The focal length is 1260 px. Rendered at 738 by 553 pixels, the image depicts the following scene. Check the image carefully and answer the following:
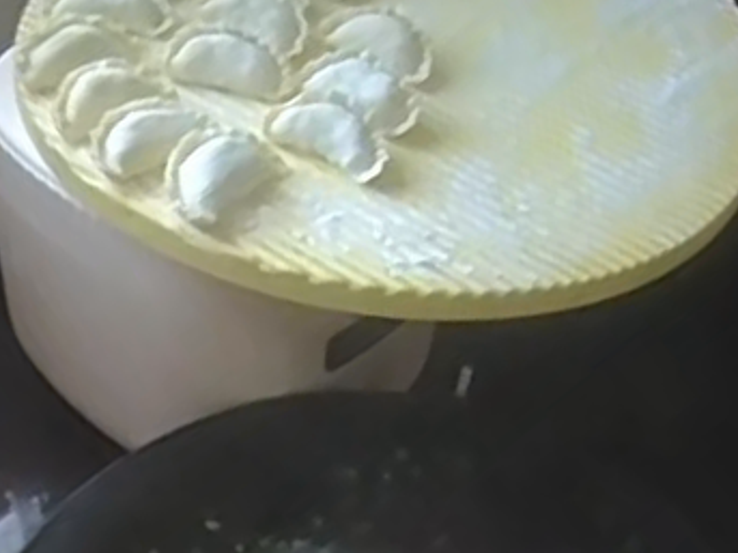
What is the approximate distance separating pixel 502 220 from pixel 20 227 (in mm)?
251

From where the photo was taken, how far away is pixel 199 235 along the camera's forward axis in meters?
0.552

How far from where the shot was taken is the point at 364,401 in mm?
658

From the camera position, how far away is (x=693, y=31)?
700mm

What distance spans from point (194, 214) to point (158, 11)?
0.559 ft

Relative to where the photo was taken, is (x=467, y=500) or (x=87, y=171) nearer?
(x=87, y=171)

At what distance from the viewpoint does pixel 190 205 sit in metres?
0.549

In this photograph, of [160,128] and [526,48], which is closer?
[160,128]

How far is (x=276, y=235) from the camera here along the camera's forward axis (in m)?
0.557

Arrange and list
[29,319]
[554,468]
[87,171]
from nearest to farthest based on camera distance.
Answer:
[87,171] → [554,468] → [29,319]

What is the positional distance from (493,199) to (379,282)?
0.087 metres

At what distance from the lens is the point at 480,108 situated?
648mm

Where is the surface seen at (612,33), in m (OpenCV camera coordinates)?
(0.136, -0.136, 0.696)

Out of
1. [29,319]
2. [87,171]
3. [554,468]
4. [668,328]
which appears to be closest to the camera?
[87,171]

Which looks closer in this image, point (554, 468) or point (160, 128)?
point (160, 128)

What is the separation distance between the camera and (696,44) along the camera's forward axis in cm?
69.0

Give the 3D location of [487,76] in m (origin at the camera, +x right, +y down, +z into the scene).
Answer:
(0.063, -0.107, 0.669)

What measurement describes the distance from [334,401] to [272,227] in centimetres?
13.3

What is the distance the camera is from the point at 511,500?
25.36 inches

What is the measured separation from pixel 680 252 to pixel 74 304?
0.305 m

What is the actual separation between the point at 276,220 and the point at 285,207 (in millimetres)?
10

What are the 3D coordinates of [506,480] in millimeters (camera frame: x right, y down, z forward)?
(69, 103, 645)

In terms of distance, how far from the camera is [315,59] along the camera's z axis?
640 millimetres
